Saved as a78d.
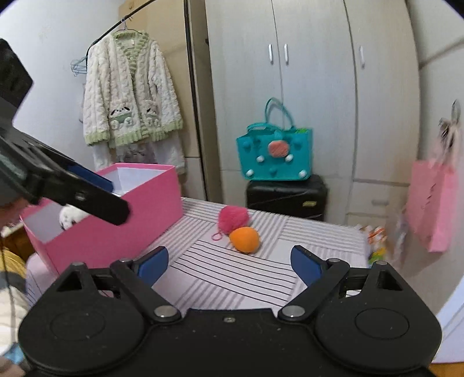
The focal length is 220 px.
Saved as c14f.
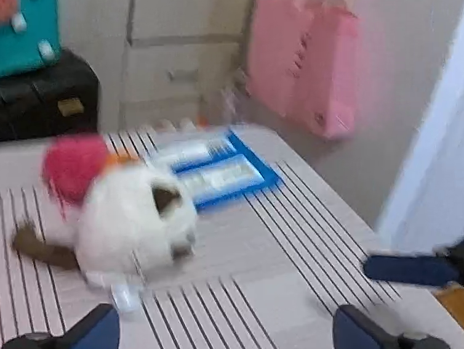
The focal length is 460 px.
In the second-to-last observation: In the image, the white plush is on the left.
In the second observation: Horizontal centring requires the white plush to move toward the right.
